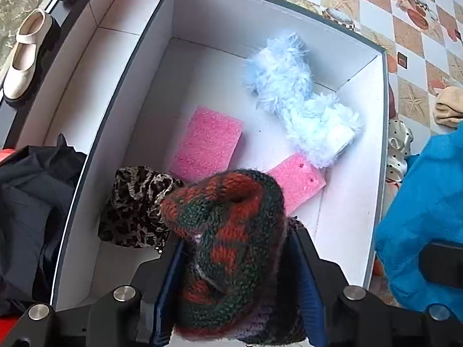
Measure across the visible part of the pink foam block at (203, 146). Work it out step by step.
Real size ≈ 4.5 cm
Edges: (183, 138), (230, 158)
Size in the image = sqrt((230 - 183)^2 + (158 - 138)^2) = 51 px
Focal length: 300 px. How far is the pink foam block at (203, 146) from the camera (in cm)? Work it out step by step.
Distance = focal length * real size / size in the image = 300 * 4.5 / 51 = 26.5 cm
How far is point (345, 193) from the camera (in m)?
0.253
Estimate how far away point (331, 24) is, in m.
0.232
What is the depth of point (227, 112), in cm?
29.2
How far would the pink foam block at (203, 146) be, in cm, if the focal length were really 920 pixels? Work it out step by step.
Distance = focal length * real size / size in the image = 920 * 4.5 / 51 = 81.2 cm
